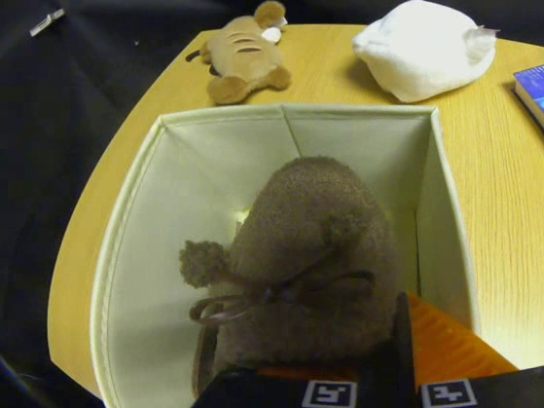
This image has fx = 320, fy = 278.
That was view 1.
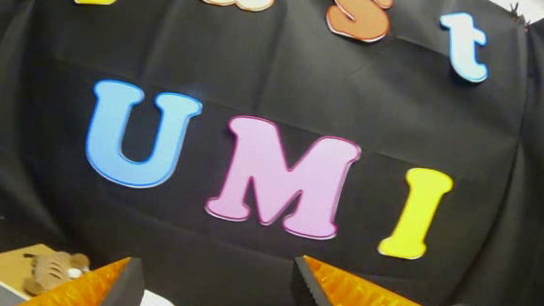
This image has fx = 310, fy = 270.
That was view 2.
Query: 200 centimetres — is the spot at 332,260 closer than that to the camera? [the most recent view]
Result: yes
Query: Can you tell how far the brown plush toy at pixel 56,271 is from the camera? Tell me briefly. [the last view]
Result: 59.5 centimetres, roughly.
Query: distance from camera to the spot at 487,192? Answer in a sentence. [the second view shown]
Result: The depth is 84.2 centimetres.
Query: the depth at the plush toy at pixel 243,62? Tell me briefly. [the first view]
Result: Estimated at 41.2 centimetres.
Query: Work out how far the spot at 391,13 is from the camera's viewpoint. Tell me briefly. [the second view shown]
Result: Somewhere near 86.4 centimetres.
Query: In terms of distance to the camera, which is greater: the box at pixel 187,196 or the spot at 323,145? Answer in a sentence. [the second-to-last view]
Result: It's the box at pixel 187,196.
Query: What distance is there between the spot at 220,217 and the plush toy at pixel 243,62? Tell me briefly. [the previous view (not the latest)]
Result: Looks like 26.5 centimetres.
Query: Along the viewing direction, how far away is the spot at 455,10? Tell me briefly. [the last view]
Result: Depth: 85.9 centimetres.
